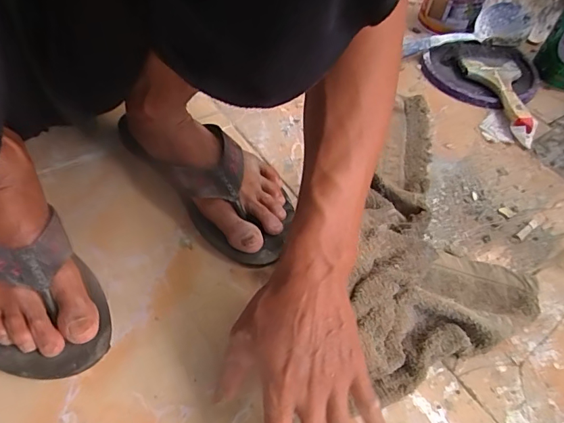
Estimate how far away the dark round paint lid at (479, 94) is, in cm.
68.7
